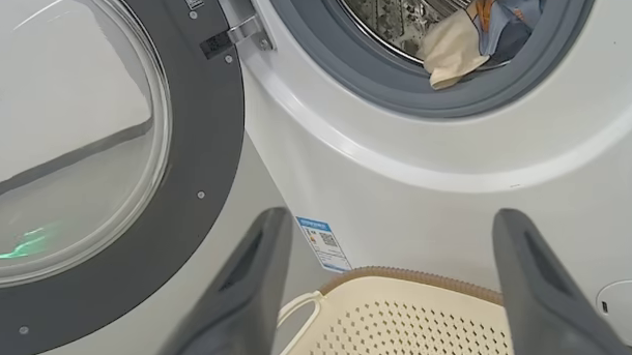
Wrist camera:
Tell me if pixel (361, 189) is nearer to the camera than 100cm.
yes
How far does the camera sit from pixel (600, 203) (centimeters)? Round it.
39cm
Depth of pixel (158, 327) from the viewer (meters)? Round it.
0.85m
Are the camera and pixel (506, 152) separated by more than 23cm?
yes
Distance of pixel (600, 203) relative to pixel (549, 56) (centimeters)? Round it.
13cm
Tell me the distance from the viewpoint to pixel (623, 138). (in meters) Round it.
0.34m
